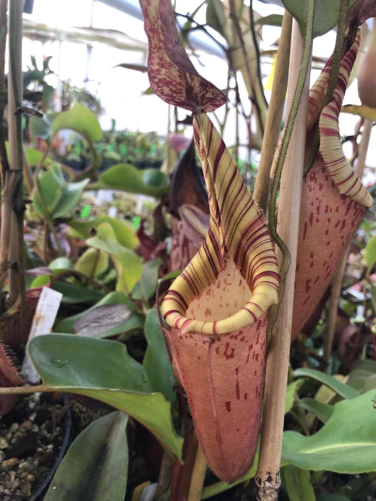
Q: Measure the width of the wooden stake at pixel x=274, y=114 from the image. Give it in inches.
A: About 0.4 in
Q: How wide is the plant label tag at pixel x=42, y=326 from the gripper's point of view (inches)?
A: About 0.7 in
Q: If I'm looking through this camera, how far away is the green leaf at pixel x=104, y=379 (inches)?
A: About 17.0 in
